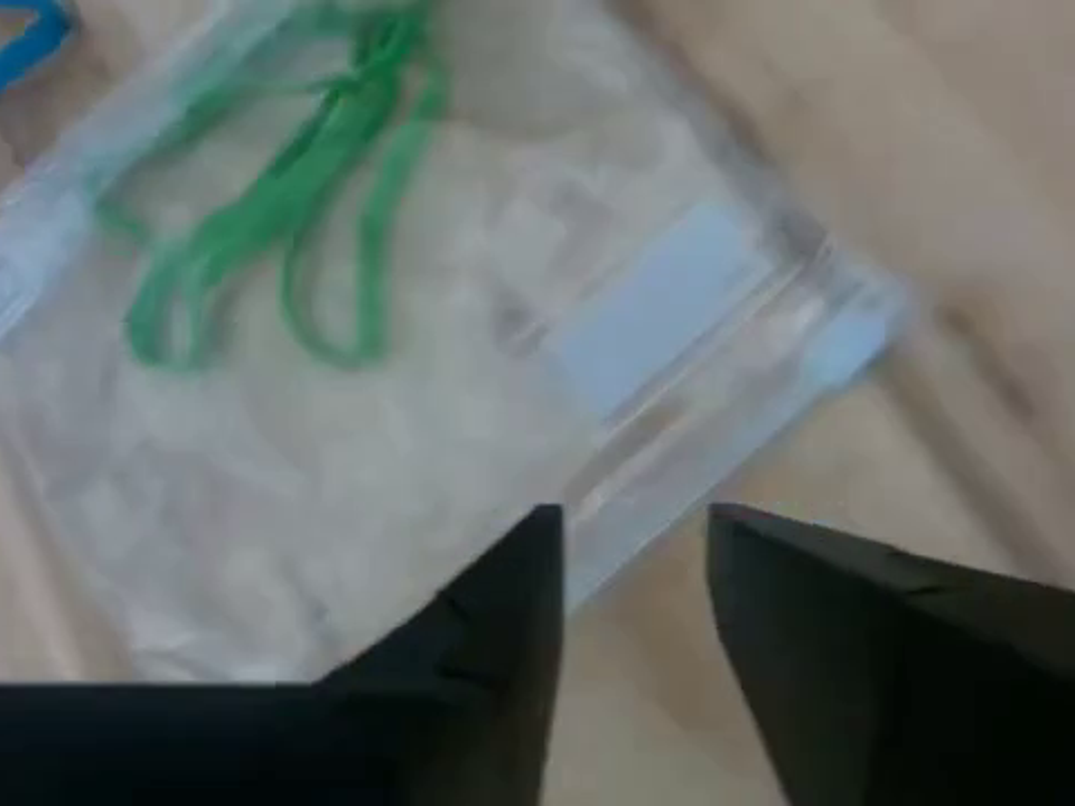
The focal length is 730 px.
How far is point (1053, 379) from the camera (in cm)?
13.0
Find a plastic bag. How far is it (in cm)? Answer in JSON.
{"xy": [634, 312], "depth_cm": 14.5}
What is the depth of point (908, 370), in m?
0.14
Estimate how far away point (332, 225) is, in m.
0.16
